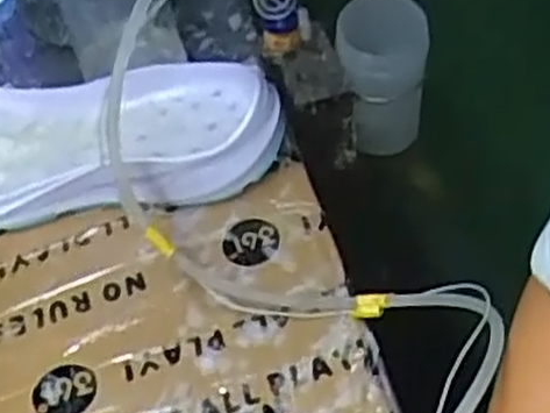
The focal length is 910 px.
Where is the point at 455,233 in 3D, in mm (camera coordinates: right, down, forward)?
(265, 39, 1318)

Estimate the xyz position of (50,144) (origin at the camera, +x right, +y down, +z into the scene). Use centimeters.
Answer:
(-14.4, -4.0, 59.8)

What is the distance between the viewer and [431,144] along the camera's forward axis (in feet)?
3.58

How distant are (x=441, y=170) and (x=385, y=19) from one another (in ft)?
1.44

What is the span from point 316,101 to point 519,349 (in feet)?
1.15

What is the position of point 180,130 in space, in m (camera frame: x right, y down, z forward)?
(-0.060, -0.048, 0.588)

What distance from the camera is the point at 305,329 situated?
507 millimetres

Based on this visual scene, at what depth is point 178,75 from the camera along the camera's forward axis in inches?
23.72

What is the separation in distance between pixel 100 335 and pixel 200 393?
0.247ft

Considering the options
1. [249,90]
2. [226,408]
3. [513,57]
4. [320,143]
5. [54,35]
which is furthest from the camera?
[513,57]

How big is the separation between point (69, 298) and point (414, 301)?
0.665ft

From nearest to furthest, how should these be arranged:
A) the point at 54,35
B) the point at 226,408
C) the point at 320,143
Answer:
the point at 226,408, the point at 54,35, the point at 320,143

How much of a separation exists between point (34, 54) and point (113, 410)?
327 mm

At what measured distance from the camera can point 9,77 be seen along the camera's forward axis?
0.72m

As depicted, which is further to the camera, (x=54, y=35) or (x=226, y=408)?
(x=54, y=35)

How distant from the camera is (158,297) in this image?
1.767 ft

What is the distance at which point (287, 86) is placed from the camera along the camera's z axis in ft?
2.32

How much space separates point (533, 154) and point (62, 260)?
31.20 inches

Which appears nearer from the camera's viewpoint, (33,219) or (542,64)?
(33,219)

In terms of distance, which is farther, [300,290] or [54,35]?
[54,35]

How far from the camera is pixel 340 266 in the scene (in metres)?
0.53

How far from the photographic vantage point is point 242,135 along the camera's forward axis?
1.790ft

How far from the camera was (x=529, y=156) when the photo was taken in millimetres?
1198
